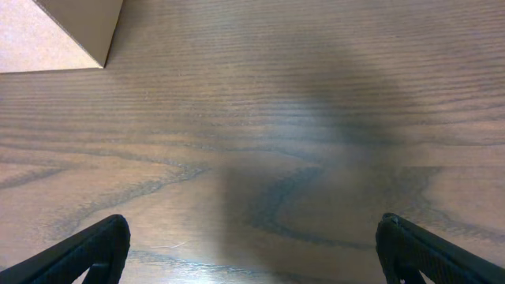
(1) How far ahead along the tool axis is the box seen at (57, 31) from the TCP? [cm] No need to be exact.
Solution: 13
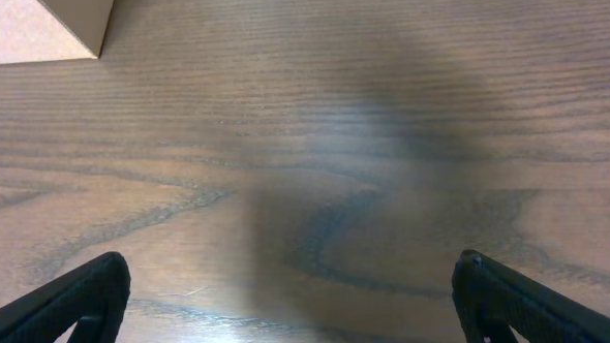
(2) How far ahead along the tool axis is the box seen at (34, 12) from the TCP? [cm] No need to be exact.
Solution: 14
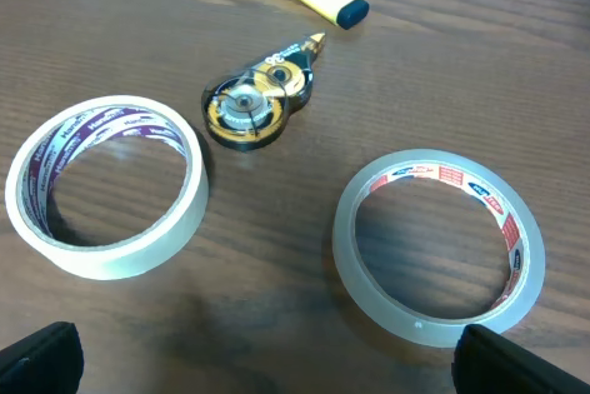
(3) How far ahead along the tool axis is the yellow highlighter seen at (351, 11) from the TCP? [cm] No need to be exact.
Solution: 22
